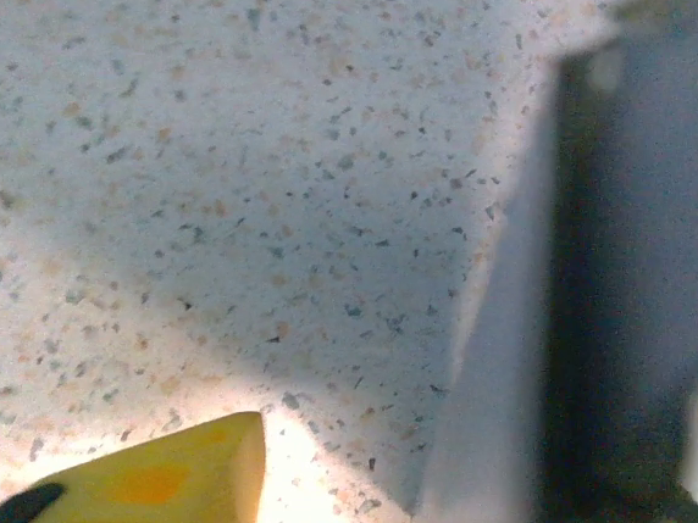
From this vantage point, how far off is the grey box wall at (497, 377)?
131 mm
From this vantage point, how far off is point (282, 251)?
109 mm
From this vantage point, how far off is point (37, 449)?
99 mm
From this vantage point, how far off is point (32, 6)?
88 mm
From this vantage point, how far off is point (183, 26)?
96 mm
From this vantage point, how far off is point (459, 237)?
122 mm
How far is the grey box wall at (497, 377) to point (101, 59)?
121 mm
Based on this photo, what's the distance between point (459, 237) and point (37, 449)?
107 mm
